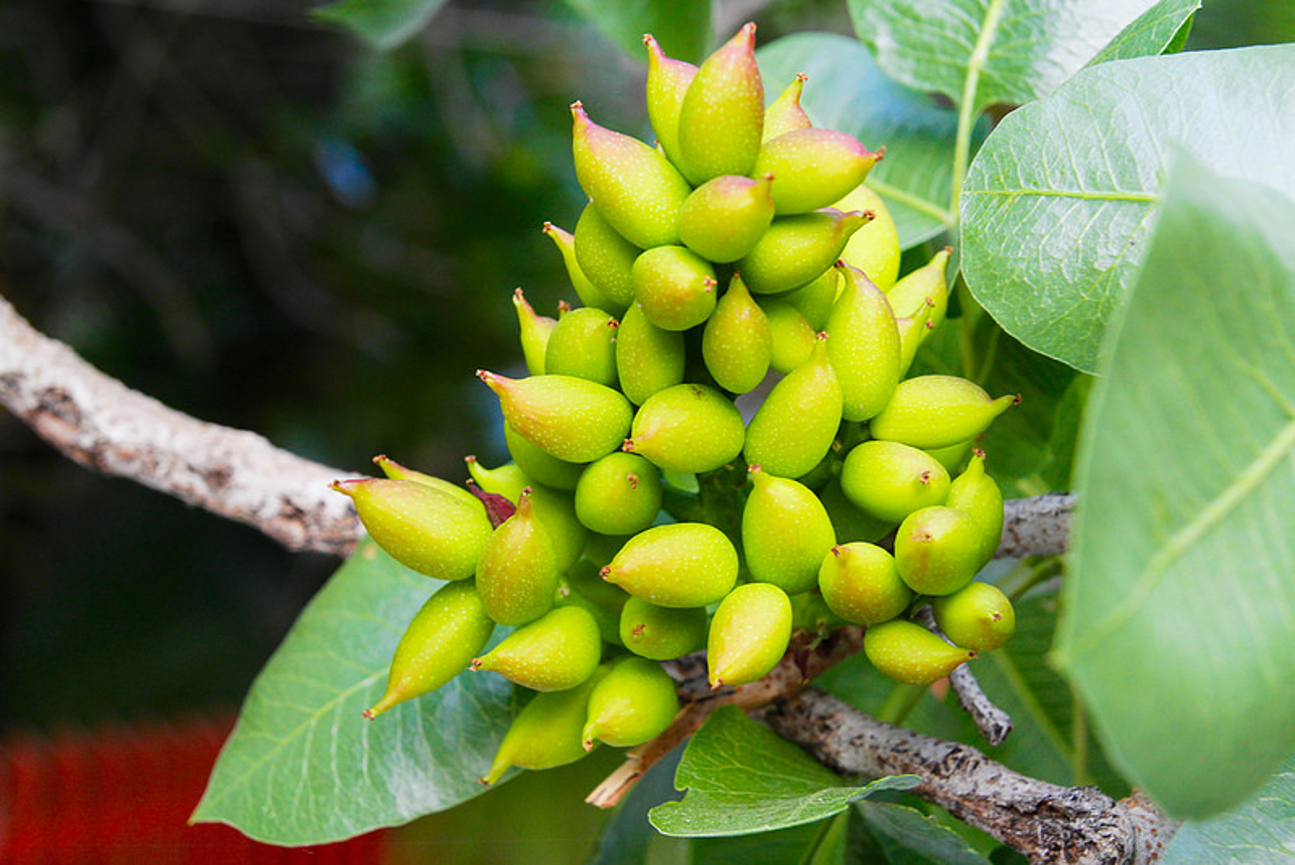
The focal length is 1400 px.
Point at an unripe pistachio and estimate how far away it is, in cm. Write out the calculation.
Pixel: (420, 525)
Opposite edges: (332, 483), (478, 554)
Apparent span = sqrt((478 - 332)^2 + (554 - 483)^2) = 162 px
Actual span ≈ 2.2 cm
Distance from the camera = focal length * actual span / apparent span = 1400 * 2.2 / 162 = 19.0 cm
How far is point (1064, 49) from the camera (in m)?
0.24
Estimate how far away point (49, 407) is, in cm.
28.7
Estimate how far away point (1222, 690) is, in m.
0.14
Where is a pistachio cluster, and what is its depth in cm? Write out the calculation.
Pixel: (666, 426)
Opposite edges: (497, 776), (853, 141)
Apparent span = sqrt((853 - 497)^2 + (776 - 141)^2) = 728 px
Actual span ≈ 9.8 cm
Distance from the camera = focal length * actual span / apparent span = 1400 * 9.8 / 728 = 18.8 cm
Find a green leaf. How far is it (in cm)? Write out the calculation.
Pixel: (329, 736)
Opposite edges: (245, 833), (439, 583)
Apparent span = sqrt((439 - 245)^2 + (833 - 583)^2) = 316 px
Actual span ≈ 5.4 cm
Distance from the camera = focal length * actual span / apparent span = 1400 * 5.4 / 316 = 23.9 cm
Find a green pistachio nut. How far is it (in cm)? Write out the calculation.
Pixel: (722, 112)
Opposite edges: (704, 182), (745, 25)
Apparent span = sqrt((745 - 704)^2 + (182 - 25)^2) = 162 px
Actual span ≈ 2.0 cm
Distance from the camera = focal length * actual span / apparent span = 1400 * 2.0 / 162 = 17.3 cm
